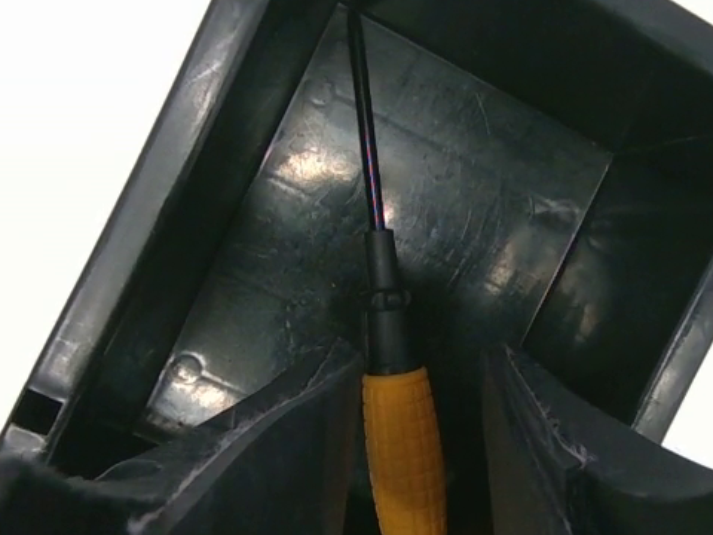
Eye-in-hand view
The 3D distance between the screwdriver located at (x=403, y=456) and the surface at (x=70, y=43) comes to 148 mm.
Between the black bin located at (x=697, y=318) and the screwdriver located at (x=403, y=456), the one that lies farther from the camera is the screwdriver.
The surface at (x=704, y=133) has a depth from the camera of 145 mm.
The camera sees the surface at (x=664, y=454) at a depth of 78 mm.
The surface at (x=712, y=259) has a depth from the camera of 126 mm.
Between the surface at (x=70, y=43) and the surface at (x=164, y=202), the greater distance from the camera belongs to the surface at (x=70, y=43).
